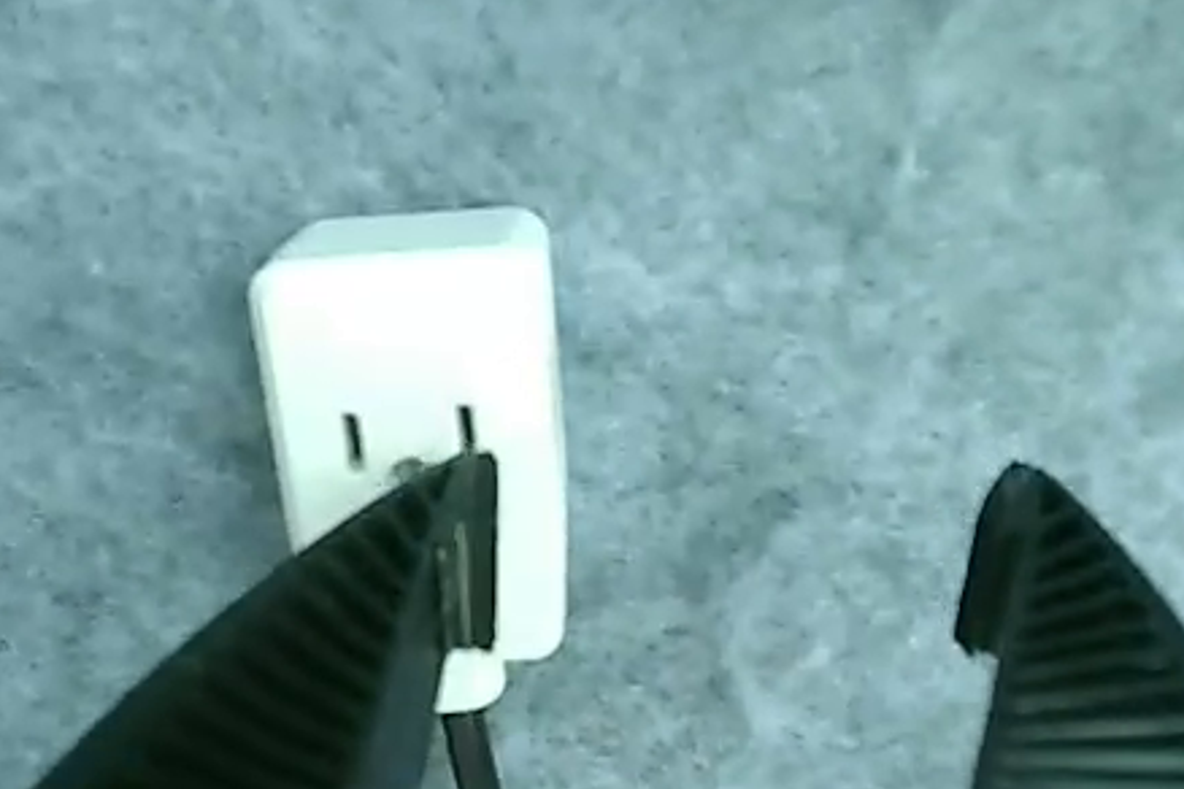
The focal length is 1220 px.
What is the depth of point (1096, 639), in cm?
9.5
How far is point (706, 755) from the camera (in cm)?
16.3
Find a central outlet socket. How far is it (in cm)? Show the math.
Location: (409, 393)
Edge pixels: (274, 451), (563, 429)
Size in the image = sqrt((563 - 274)**2 + (451 - 429)**2) = 290 px
Real size ~ 3.1 cm
Depth = focal length * real size / size in the image = 1220 * 3.1 / 290 = 13.0 cm
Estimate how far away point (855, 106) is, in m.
0.135
